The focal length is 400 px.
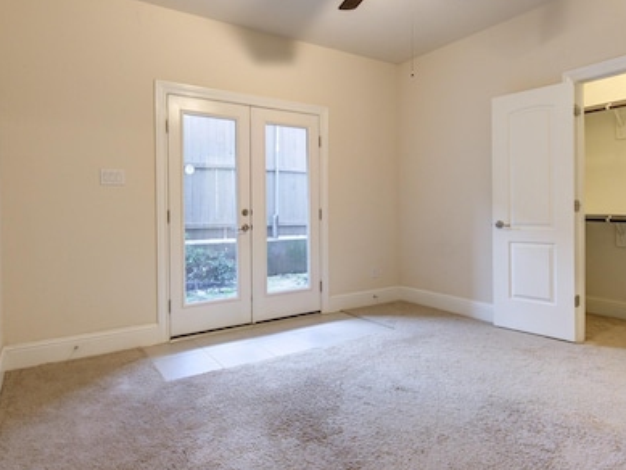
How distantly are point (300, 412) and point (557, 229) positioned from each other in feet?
8.36

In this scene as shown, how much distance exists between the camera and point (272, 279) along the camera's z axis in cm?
389

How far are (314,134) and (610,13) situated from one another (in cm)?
247

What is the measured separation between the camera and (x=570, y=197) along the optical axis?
3.30 m

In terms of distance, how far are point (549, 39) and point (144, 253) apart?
3767 mm

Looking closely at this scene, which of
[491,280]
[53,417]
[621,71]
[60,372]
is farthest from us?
[491,280]

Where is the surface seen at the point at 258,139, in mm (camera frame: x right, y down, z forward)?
(-533, -909, 3659)

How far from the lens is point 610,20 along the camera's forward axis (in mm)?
3064

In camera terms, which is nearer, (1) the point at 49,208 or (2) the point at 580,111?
(1) the point at 49,208

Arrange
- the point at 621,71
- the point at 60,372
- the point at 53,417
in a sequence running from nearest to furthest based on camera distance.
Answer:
the point at 53,417, the point at 60,372, the point at 621,71

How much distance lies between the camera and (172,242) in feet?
10.6

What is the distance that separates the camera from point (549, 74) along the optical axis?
11.3 ft

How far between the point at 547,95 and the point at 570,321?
5.94 ft

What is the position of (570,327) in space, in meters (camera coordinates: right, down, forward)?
(1.99, 0.71, 3.38)

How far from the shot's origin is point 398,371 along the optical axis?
2760mm

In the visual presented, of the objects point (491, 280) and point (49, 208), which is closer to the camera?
point (49, 208)

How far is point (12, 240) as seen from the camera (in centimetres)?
258

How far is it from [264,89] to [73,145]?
175 cm

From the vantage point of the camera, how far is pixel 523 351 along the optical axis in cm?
318

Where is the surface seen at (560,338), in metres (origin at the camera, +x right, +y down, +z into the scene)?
(1.95, 0.81, 3.44)

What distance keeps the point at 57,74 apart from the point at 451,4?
3.12m

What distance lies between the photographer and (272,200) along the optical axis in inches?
151

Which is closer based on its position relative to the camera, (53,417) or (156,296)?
(53,417)
